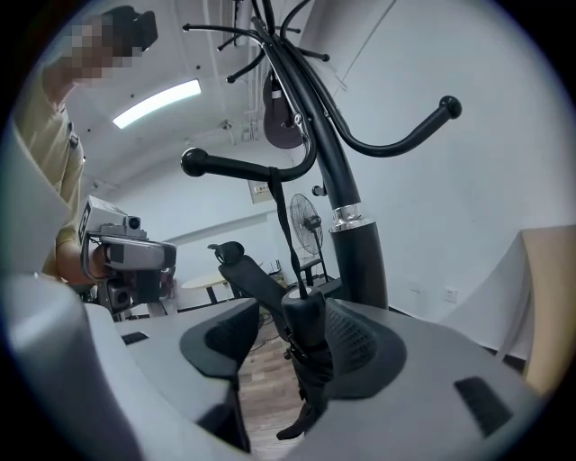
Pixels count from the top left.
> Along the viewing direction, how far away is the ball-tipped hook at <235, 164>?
0.09 metres
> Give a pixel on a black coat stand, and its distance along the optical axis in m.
<355, 243>, 0.12 metres
